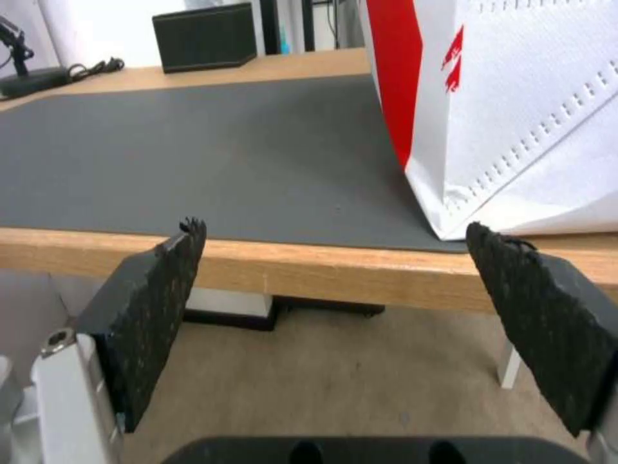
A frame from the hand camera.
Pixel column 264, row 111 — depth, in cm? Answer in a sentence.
The z-distance from the camera to pixel column 264, row 111 is 45.6 centimeters.
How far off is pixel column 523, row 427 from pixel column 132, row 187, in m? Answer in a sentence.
A straight line from pixel column 132, row 187 to pixel column 523, row 427 would be 1.102 meters long.
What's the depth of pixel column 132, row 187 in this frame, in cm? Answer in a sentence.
The distance from the camera to pixel column 132, row 187 is 32.4 centimeters.
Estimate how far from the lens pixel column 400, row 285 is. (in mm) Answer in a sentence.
The distance between the lens and pixel column 400, row 285 is 219 millimeters.
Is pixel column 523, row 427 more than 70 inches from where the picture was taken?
no
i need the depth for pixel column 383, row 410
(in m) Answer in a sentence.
The estimated depth of pixel column 383, row 410 from the camera is 0.989 meters.
